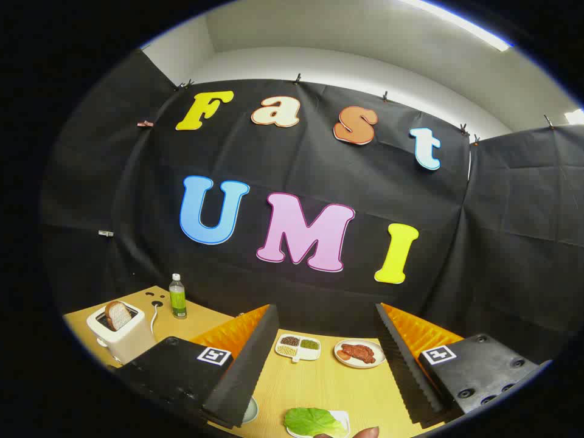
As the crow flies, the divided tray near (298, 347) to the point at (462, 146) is 52.9 inches.
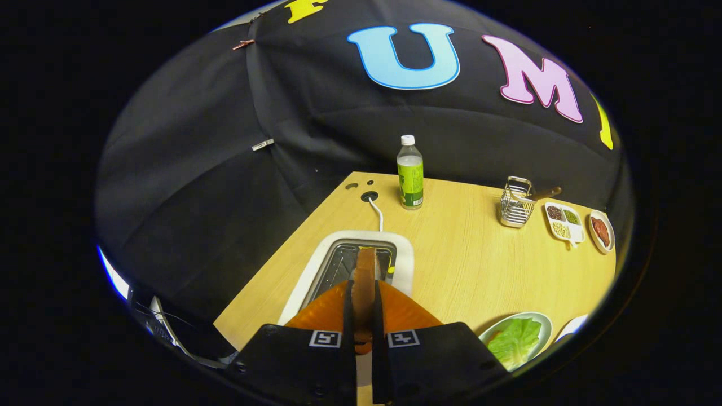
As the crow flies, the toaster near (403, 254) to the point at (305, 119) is 27.3 inches.
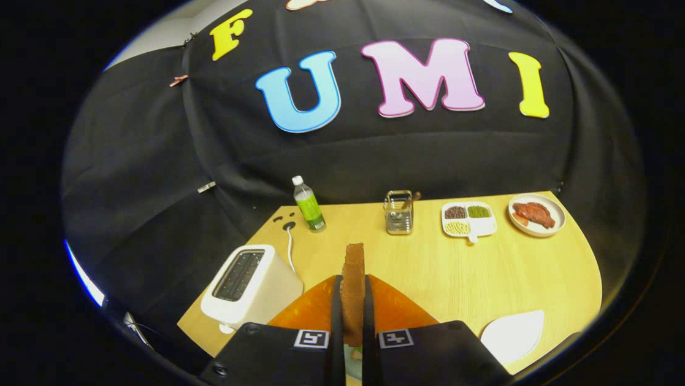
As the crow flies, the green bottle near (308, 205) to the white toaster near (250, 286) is 14.8 inches.
